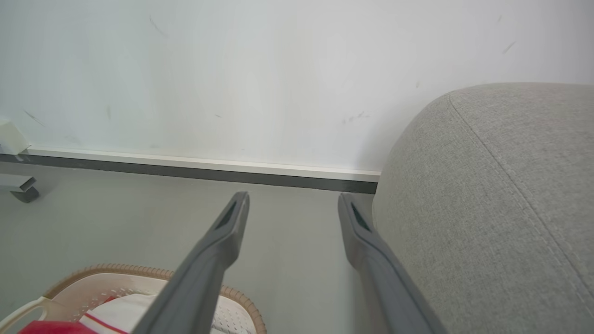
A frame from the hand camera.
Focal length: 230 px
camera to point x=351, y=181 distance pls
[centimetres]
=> 57.7 cm
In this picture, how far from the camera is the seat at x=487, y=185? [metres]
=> 0.167 m
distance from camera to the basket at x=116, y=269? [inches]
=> 11.3 in
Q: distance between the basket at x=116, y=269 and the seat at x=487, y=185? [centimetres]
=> 41.7 cm
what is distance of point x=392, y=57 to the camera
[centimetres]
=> 37.2 cm
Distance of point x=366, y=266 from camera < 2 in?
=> no
